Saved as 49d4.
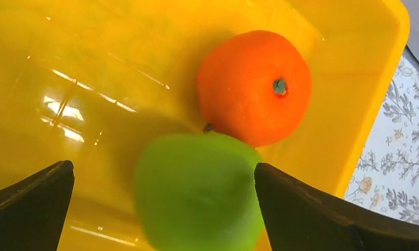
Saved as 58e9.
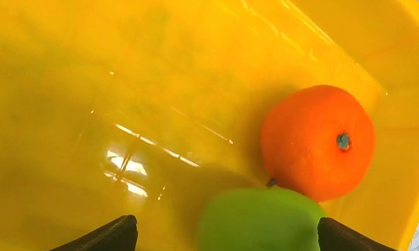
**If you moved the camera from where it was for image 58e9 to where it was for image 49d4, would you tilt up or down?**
down

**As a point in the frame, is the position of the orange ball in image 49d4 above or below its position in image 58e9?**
above

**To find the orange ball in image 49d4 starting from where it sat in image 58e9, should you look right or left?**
left

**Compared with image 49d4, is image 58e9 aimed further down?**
no

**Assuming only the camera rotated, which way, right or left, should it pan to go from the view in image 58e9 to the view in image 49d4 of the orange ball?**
right

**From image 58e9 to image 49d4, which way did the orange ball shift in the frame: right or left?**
left

